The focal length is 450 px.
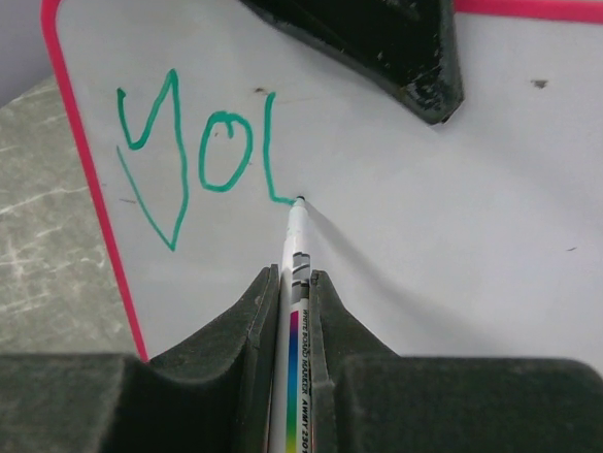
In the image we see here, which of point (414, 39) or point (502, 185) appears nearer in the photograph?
point (414, 39)

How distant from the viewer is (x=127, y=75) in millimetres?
182

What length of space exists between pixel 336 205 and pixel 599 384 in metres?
0.158

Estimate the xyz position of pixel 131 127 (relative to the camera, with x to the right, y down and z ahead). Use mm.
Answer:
(-73, -43, 194)

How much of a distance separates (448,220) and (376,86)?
61 mm

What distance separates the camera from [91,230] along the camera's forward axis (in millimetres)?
431

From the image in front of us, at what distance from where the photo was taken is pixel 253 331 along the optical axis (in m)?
0.092

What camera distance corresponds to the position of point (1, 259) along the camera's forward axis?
1.428ft

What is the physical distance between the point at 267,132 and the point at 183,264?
8.7cm

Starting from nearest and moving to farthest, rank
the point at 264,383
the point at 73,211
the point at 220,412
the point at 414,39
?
the point at 220,412
the point at 264,383
the point at 414,39
the point at 73,211

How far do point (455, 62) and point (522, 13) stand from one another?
24 millimetres

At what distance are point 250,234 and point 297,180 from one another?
37mm

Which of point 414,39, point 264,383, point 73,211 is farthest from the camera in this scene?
point 73,211

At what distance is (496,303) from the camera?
0.636 feet

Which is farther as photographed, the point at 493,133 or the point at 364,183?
the point at 364,183

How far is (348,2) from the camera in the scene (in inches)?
5.16

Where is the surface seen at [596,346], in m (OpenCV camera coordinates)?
(0.129, 0.052, 0.191)

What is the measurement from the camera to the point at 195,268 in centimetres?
22.6

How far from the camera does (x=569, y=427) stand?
0.030m

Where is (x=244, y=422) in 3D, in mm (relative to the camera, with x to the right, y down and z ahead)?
(-9, 32, 74)

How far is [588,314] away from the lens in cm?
18.4

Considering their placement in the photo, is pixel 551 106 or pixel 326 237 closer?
pixel 551 106

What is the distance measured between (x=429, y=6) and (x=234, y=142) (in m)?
0.091
